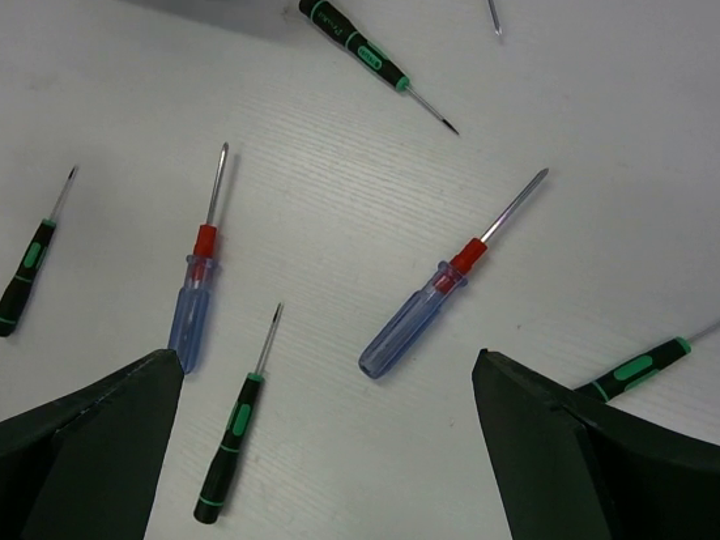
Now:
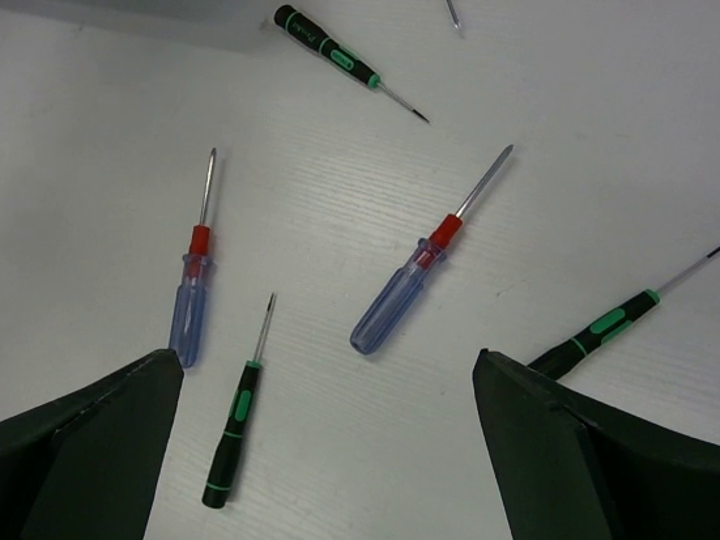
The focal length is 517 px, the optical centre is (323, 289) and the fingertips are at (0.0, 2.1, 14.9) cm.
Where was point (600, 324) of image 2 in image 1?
[625, 370]
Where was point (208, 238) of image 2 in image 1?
[214, 239]
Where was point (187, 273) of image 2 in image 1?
[190, 275]
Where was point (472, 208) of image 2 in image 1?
[498, 233]
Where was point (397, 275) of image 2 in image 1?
[414, 298]
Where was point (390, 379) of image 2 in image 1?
[397, 405]
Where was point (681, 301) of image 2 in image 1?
[713, 352]
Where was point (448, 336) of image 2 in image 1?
[462, 366]
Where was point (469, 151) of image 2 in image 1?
[500, 169]
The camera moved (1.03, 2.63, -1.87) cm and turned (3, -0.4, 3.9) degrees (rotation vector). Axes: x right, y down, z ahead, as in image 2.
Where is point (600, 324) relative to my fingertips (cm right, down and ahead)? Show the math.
Match in image 1: (625, 370)
Lens distortion: small
Corrected for the turn = (625, 370) rotated by (-3, 0.4, -3.9) degrees = (638, 377)
Shift in y = 377 - 324 = 53 px
Pixels from centre = 377 - 289 = 88 px
Depth = (focal length × move down - pixels from centre × move ahead) / shift = (517 × 2.63 - 88 × (-1.87)) / 53 = (1359.71 - (-164.56)) / 53 = 1524.27 / 53 = 28.8 cm
Right of the camera ≈ 15.7 cm
Down from the camera ≈ 1.9 cm
Offset = (right, down, depth) - fingertips = (15.7, 1.9, 28.8) - (0.0, 2.1, 14.9) = (15.7, -0.2, 13.9) cm
Between the fingers? no
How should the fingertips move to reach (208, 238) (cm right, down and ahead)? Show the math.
Match in image 1: (214, 239)
Lens distortion: small
Corrected for the turn = (214, 239) rotated by (-3, 0.4, -3.9) degrees = (216, 274)
Shift in y = 274 - 238 = 36 px
Pixels from centre = 274 - 289 = -15 px
Depth = (focal length × move down - pixels from centre × move ahead) / shift = (517 × 2.63 - (-15) × (-1.87)) / 36 = (1359.71 - 28.05) / 36 = 1331.66 / 36 = 37.0 cm
Right of the camera = (x - centre x) × depth / focal length = (208 - 323) × 37.0 / 517 = -8.2 cm
Down from the camera = (y - centre y) × depth / focal length = (238 - 289) × 37.0 / 517 = -3.6 cm
Offset = (right, down, depth) - fingertips = (-8.2, -3.6, 37.0) - (0.0, 2.1, 14.9) = (-8.2, -5.7, 22.1) cm
Between the fingers? no
